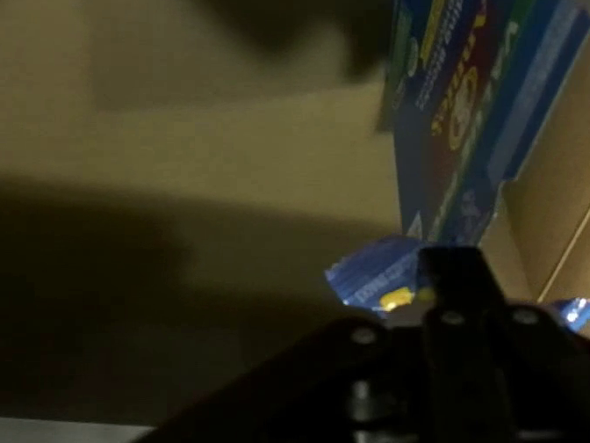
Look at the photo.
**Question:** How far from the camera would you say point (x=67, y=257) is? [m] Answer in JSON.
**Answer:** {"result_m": 0.588}

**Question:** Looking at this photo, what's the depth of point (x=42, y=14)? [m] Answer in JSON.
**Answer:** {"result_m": 0.429}

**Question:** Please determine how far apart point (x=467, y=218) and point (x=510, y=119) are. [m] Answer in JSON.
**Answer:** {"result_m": 0.045}

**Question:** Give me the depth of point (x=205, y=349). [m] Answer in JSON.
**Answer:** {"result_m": 0.664}

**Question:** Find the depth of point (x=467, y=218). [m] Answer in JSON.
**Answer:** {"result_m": 0.231}

